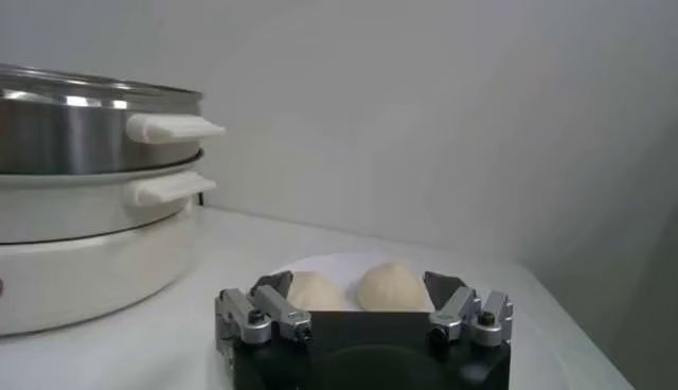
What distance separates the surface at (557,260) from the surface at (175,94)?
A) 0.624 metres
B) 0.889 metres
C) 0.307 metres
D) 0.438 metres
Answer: A)
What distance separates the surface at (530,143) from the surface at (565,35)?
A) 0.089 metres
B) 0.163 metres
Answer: B)
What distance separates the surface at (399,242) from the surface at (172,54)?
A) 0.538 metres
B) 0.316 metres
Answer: A)
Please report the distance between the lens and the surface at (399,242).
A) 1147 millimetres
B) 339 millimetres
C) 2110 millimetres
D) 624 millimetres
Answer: D)
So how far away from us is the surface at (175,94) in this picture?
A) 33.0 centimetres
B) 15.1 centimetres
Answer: A)
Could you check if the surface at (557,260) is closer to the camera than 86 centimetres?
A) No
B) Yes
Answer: B)
